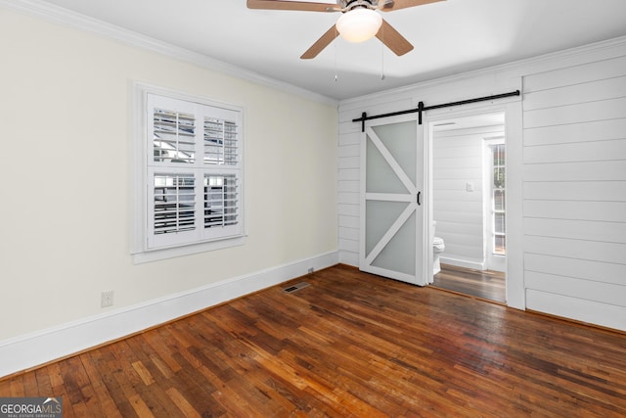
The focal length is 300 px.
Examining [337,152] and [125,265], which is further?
[337,152]

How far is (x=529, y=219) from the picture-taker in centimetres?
319

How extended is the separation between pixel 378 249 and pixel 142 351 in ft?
10.3

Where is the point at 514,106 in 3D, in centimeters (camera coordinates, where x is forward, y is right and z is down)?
(323, 218, -111)

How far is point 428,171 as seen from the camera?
3.97m

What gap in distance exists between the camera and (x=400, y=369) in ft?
7.22

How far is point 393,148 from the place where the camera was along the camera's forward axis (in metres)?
4.24

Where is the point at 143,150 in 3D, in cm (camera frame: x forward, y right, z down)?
(274, -155, -54)

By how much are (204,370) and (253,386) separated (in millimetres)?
422

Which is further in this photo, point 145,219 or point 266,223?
point 266,223

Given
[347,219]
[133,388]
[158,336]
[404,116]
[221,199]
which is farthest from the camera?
[347,219]

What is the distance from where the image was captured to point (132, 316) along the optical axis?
2699mm

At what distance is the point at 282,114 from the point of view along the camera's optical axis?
4020 millimetres

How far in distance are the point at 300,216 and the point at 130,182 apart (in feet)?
7.37

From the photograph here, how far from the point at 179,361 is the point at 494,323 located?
2.87m

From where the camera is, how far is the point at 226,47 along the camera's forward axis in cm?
293

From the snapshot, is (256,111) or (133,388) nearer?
(133,388)

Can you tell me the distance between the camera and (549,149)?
3057 mm

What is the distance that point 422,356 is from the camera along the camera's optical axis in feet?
7.75

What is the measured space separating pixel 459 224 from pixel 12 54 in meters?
5.53

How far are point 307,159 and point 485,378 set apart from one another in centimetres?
329

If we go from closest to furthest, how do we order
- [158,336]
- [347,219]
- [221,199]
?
[158,336] → [221,199] → [347,219]

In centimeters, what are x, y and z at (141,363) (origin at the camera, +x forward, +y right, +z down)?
(227, -130, 117)
